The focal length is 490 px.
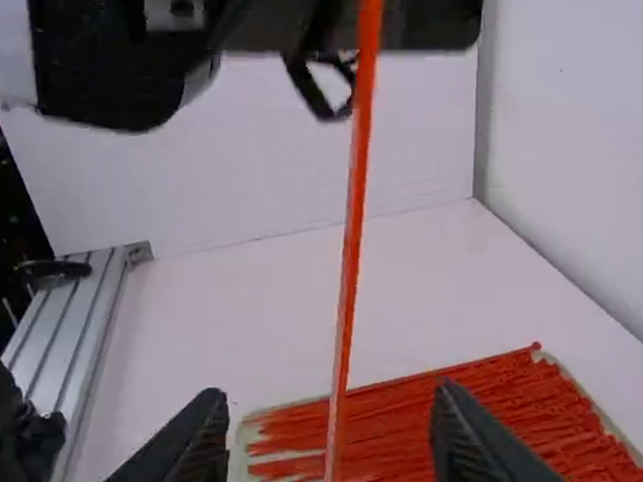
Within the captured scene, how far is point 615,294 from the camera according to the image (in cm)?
64.2

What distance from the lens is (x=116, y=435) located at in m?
0.54

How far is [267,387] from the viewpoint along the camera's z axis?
583 mm

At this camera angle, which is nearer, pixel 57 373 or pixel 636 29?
pixel 636 29

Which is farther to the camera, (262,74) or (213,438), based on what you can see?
(262,74)

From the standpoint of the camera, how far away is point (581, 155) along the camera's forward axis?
2.161ft

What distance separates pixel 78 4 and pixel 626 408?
588 mm

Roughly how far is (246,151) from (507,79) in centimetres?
45.4

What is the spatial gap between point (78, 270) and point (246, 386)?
1.221ft

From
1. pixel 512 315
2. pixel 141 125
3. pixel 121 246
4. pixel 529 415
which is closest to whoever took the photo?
pixel 141 125

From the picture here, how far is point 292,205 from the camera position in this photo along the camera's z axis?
0.87 m

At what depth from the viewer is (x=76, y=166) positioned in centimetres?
76.8

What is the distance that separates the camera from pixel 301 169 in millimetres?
846

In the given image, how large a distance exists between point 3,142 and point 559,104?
1532 mm

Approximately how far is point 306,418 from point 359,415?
0.191 feet

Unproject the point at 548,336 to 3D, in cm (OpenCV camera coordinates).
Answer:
(28.6, 12.1, 60.6)

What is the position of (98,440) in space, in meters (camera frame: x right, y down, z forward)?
(-0.247, 0.221, 0.540)

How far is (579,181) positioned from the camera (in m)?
0.67

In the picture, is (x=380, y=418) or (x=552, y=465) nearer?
(x=552, y=465)

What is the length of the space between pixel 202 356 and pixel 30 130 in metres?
0.43

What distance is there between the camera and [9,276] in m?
1.69

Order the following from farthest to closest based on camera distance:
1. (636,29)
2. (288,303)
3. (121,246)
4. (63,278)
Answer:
1. (121,246)
2. (63,278)
3. (288,303)
4. (636,29)

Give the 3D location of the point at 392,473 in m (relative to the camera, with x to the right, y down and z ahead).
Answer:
(0.068, 0.222, 0.462)
